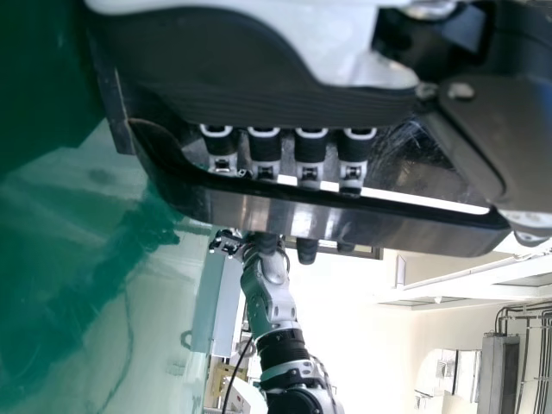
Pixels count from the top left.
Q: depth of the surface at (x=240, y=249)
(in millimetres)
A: 390
